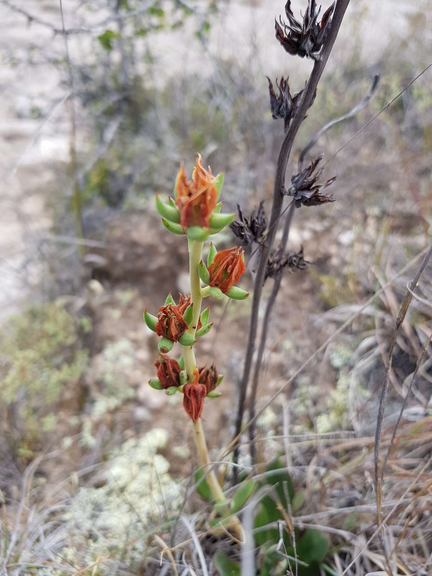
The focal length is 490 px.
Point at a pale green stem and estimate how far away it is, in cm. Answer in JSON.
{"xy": [192, 367], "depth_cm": 14.1}
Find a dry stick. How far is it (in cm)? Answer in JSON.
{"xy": [283, 245], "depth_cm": 15.8}
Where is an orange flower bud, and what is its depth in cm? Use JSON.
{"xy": [196, 196], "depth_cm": 10.8}
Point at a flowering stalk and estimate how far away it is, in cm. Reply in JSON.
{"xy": [187, 311], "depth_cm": 12.4}
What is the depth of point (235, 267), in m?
0.121
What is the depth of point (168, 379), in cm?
13.8
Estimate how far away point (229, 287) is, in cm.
12.5
